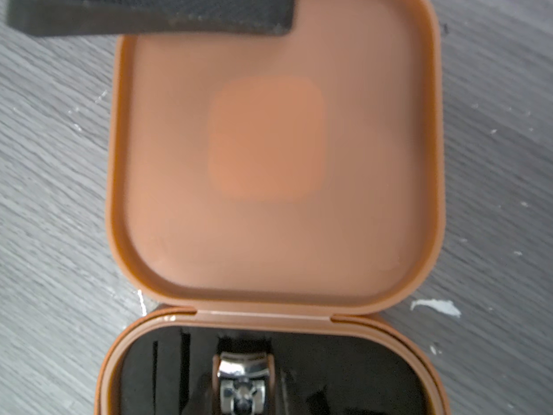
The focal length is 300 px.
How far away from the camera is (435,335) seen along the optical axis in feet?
0.345

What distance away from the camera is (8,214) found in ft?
0.362

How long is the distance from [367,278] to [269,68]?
0.070m

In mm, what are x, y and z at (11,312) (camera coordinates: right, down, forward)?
(-107, 40, 111)

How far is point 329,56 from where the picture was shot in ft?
0.327

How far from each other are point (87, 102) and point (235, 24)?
0.067 m

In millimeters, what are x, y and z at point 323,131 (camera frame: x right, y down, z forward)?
(15, -23, 99)

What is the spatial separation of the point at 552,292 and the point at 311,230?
0.267 ft

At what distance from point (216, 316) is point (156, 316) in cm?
2.1

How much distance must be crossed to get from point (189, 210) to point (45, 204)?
6.2cm

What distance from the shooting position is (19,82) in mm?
110

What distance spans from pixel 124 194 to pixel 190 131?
31 mm

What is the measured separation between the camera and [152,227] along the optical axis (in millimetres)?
99

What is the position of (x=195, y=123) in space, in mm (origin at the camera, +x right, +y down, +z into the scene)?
(-28, -26, 100)

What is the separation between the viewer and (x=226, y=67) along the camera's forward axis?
0.324 feet

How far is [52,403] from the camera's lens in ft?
0.362

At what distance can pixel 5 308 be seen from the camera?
11.1 centimetres

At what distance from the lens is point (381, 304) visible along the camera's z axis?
0.093 meters
